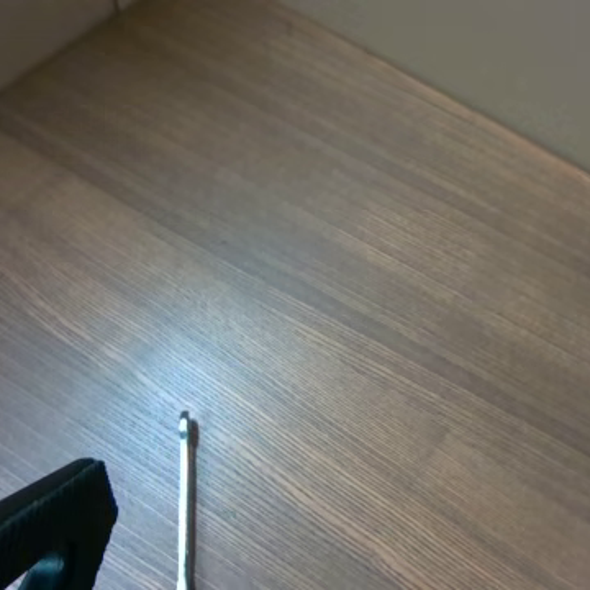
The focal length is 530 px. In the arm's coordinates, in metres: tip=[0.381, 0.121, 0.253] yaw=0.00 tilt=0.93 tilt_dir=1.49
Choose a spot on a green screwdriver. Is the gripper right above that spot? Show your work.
Green screwdriver: pixel (184, 494)
Where the gripper would land: (320, 542)
Error right in the image ~ -0.087 m
Error up in the image ~ 0.027 m
Image right, in the arm's axes = (cos(yaw), sin(yaw)) = (cos(0.00), sin(0.00)) = (1.000, 0.000)
Image up, in the arm's axes = (-sin(yaw), cos(yaw)) = (0.000, 1.000)
Move = error right * image right + error up * image up = -0.087 * (1.000, 0.000) + 0.027 * (0.000, 1.000) = (-0.087, 0.027) m
New position = tip + move = (0.381, 0.121) + (-0.087, 0.027) = (0.294, 0.148) m
Length of the move = sqrt((-0.087)**2 + 0.027**2) = 0.091 m
Lined up (within 0.02 m)? 0.091 >= 0.02, so no
